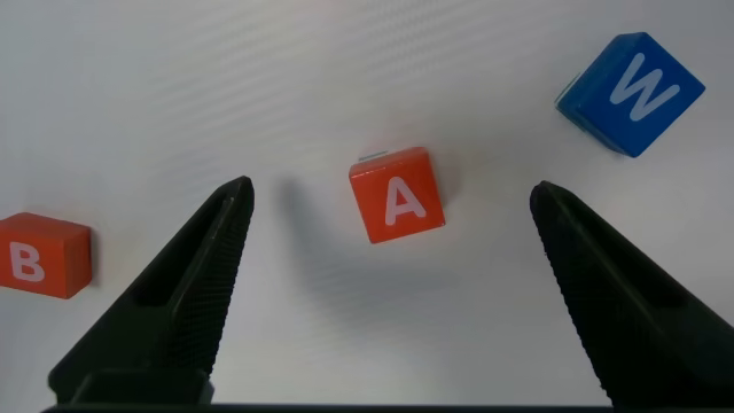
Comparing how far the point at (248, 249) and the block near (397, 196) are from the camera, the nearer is the block near (397, 196).
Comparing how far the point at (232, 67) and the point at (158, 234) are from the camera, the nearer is the point at (232, 67).
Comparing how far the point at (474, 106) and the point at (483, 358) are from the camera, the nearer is the point at (474, 106).
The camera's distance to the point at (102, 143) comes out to 0.148 m.
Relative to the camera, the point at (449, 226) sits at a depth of 0.155 m.
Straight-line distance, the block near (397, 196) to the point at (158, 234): 0.106 m.
